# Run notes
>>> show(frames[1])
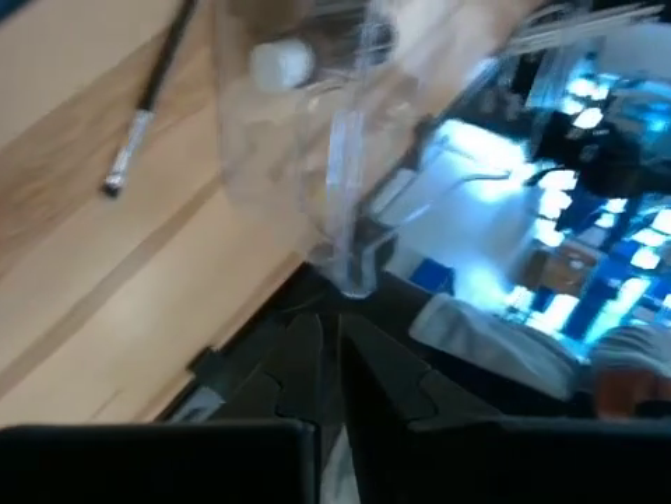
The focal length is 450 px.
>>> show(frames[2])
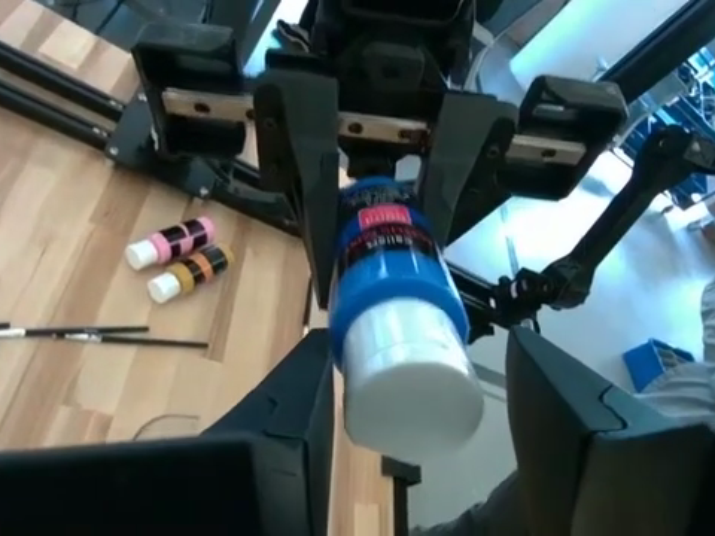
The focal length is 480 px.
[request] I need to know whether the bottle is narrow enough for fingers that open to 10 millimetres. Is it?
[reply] No
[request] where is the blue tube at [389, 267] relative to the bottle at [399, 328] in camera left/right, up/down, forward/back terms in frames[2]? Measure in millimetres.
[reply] left: 1; up: 12; forward: 15
